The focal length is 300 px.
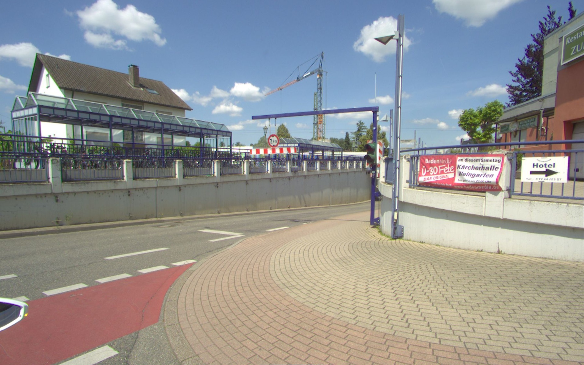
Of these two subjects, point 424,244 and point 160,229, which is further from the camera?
point 160,229

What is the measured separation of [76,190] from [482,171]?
12.6 meters

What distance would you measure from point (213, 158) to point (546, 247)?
15043mm

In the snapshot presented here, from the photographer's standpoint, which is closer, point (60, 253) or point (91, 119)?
point (60, 253)

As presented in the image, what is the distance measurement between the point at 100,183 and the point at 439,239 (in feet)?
38.9

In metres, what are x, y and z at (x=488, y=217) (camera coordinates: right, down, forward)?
(3.62, 0.52, 5.52)

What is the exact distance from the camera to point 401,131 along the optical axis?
7.74 m

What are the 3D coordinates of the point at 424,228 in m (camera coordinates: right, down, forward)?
(3.11, 0.93, 7.04)

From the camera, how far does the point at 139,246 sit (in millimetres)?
7982

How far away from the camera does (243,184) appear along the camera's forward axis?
1889 cm

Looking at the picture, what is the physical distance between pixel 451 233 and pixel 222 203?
13.3m

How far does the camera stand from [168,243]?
8.53 m

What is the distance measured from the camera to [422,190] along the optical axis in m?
8.26

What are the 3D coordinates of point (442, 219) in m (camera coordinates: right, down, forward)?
(3.27, 0.67, 6.53)

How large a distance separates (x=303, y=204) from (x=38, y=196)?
18.5 meters

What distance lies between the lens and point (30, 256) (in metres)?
6.65

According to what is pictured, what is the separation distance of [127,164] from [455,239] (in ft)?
39.9

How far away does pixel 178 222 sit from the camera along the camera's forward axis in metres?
13.6

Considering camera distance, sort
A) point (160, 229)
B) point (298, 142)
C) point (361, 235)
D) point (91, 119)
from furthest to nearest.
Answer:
point (298, 142) → point (91, 119) → point (160, 229) → point (361, 235)

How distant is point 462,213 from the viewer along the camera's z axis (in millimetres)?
5974

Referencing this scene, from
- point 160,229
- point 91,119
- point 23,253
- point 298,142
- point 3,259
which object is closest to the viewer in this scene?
point 3,259

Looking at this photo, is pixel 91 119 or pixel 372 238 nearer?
pixel 372 238

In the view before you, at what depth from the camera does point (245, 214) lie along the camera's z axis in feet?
60.4
